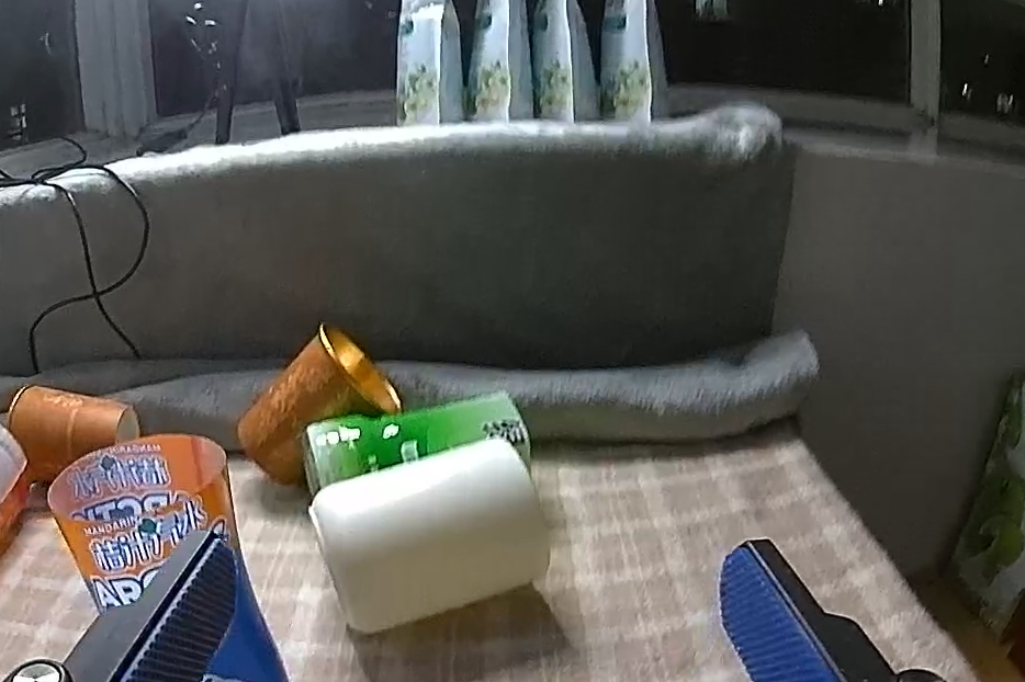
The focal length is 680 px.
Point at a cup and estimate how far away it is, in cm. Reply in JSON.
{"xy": [331, 377], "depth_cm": 37.3}
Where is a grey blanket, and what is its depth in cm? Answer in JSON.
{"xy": [716, 397], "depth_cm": 41.3}
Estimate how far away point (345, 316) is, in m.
0.47
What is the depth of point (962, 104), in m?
1.08
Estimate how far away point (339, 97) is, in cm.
116.5
